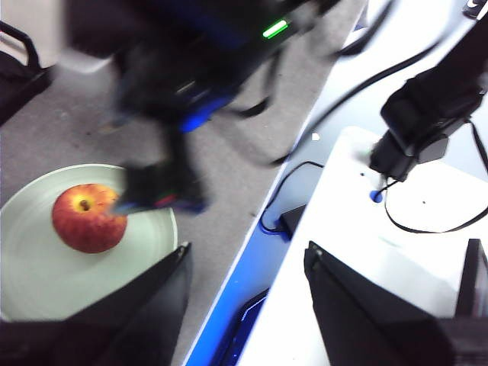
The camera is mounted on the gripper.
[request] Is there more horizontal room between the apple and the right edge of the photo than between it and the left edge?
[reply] Yes
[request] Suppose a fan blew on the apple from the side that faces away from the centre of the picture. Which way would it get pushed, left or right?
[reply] Right
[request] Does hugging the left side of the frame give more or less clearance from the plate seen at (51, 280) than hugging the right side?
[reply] Less
